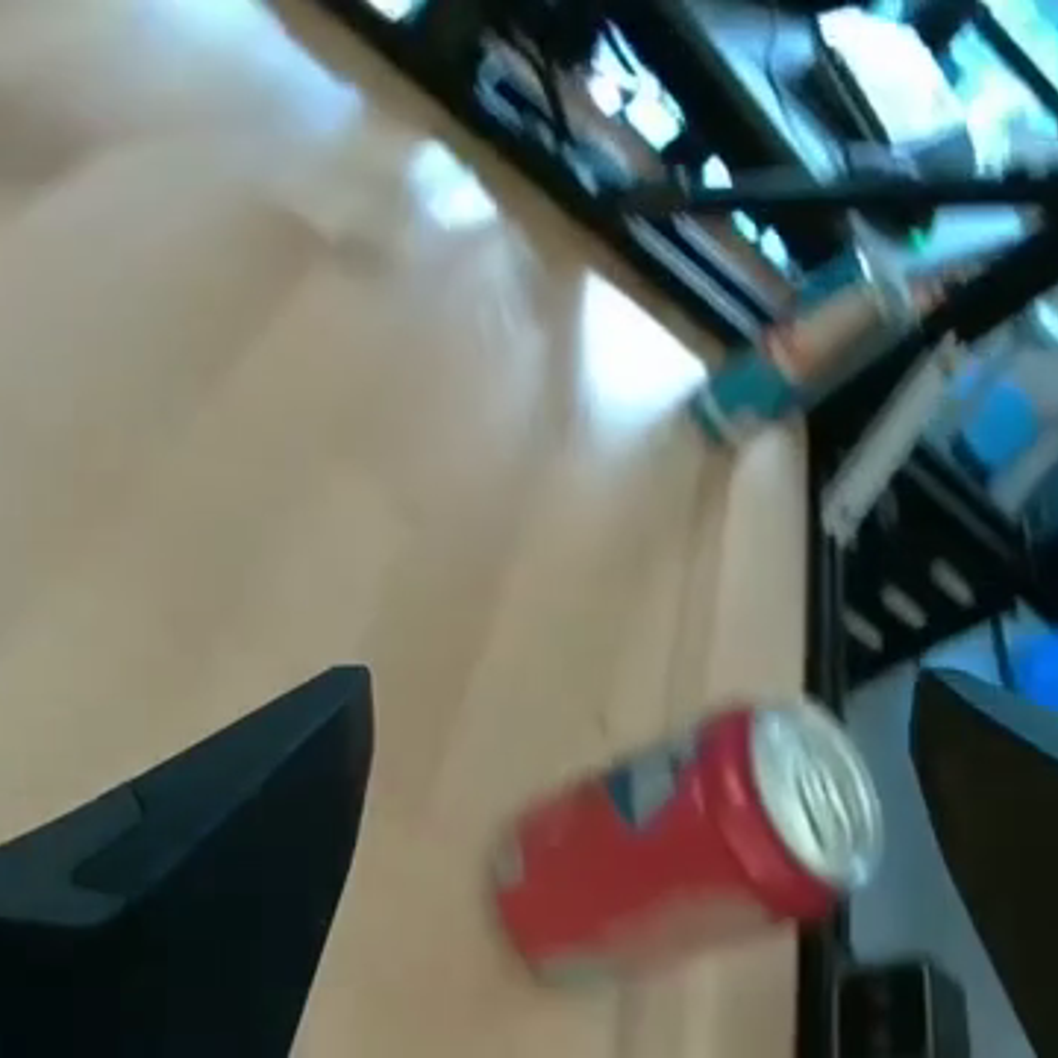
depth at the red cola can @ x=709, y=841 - 26.1 cm
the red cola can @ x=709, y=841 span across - 5.9 cm
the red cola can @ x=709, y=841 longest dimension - 13.0 cm
